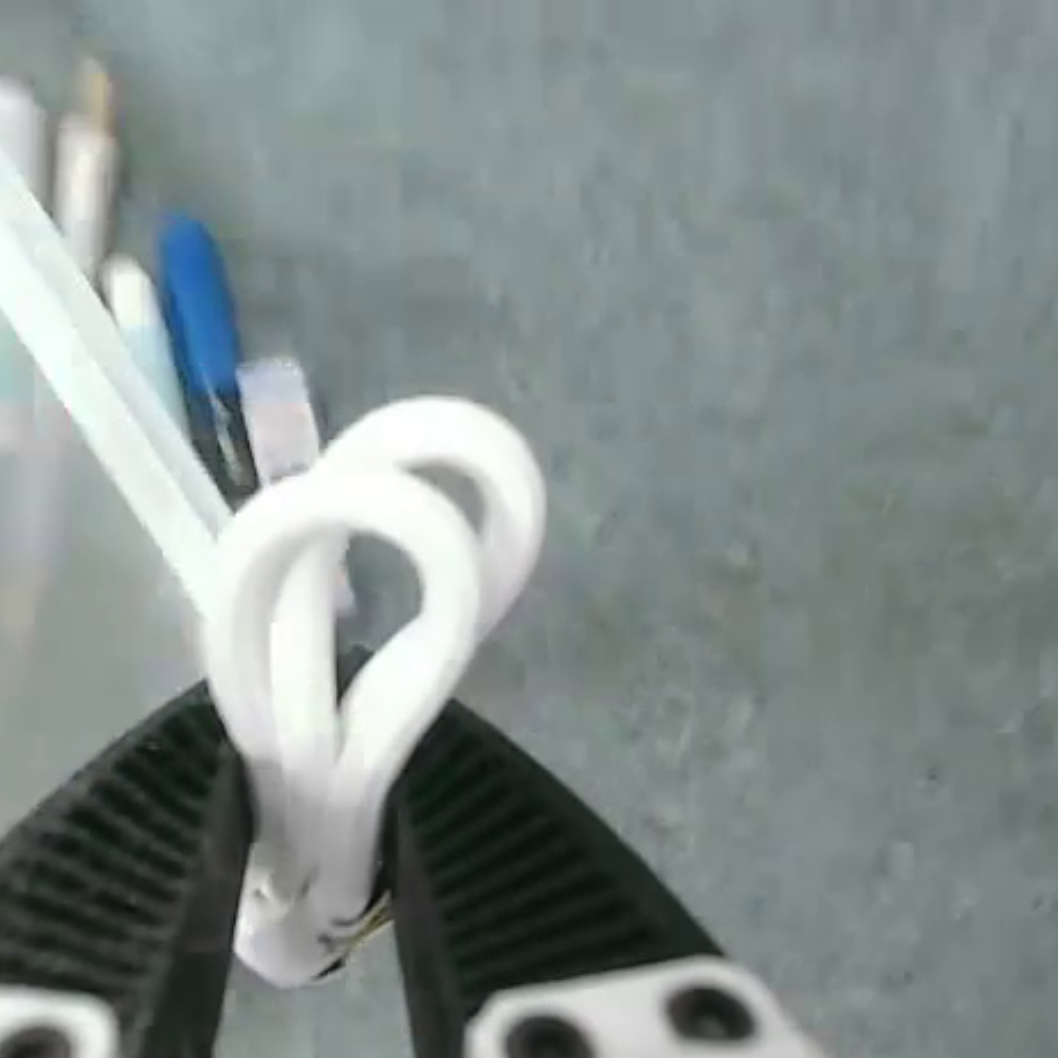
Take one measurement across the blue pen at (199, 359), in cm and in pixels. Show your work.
Actual size: about 1.5 cm
Opposite edges: (177, 364), (238, 351)
Size in pixels = sqrt((238 - 177)^2 + (364 - 351)^2) = 62 px
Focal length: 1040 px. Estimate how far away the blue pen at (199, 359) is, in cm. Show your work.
Depth = focal length * actual size / size in pixels = 1040 * 1.5 / 62 = 25.2 cm
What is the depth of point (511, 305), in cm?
25.8
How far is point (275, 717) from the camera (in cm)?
11.5
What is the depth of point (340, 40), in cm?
25.5
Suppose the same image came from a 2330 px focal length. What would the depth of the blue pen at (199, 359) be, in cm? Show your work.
Depth = focal length * actual size / size in pixels = 2330 * 1.5 / 62 = 56.4 cm
